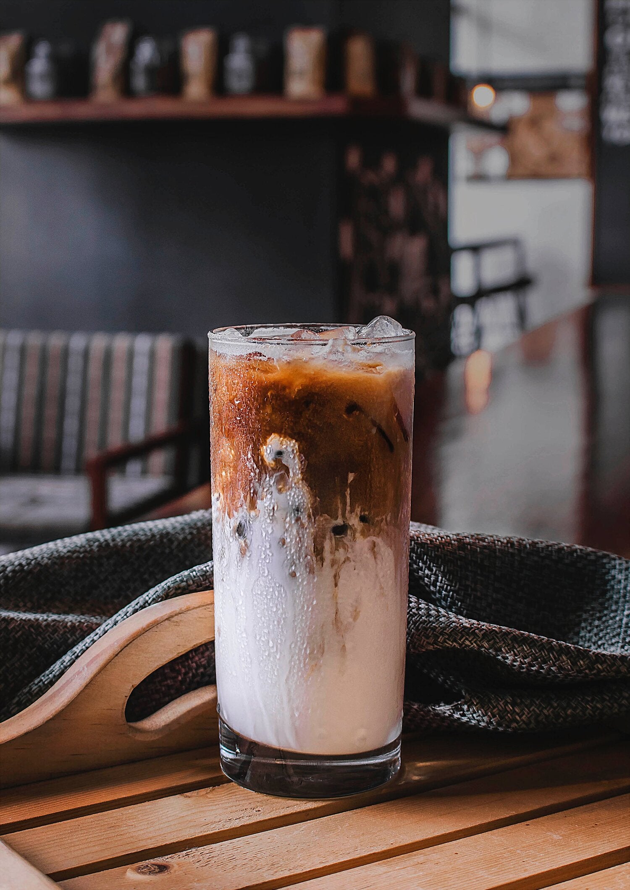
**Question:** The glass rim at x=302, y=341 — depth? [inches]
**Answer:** 18.7

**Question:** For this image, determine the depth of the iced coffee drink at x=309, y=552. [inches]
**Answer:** 18.7

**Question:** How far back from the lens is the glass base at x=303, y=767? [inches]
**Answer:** 19.1

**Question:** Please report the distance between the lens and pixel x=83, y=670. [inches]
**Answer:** 19.9

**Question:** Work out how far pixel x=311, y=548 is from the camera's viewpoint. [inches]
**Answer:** 18.7

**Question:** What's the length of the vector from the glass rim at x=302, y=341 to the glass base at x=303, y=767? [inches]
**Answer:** 5.3

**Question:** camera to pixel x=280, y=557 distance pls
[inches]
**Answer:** 18.8

